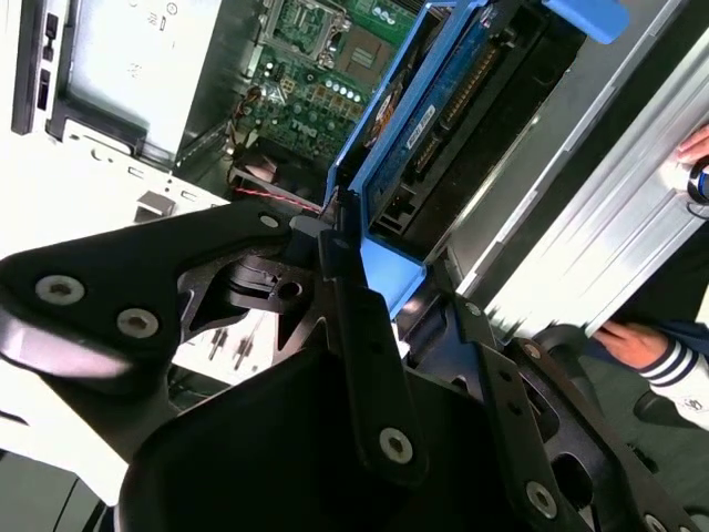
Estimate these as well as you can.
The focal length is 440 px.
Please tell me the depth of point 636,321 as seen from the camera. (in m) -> From the lens, point 636,321 is about 0.761 m away.
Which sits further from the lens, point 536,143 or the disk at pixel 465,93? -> Of the disk at pixel 465,93 and point 536,143, the more remote from the camera is point 536,143.
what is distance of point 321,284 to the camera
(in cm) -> The estimated depth of point 321,284 from the camera is 10.4 cm.
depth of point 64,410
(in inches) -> The depth of point 64,410 is 2.5 in.
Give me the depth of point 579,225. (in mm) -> Point 579,225 appears at a camera distance of 496 mm.
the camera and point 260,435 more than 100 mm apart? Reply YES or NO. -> NO.
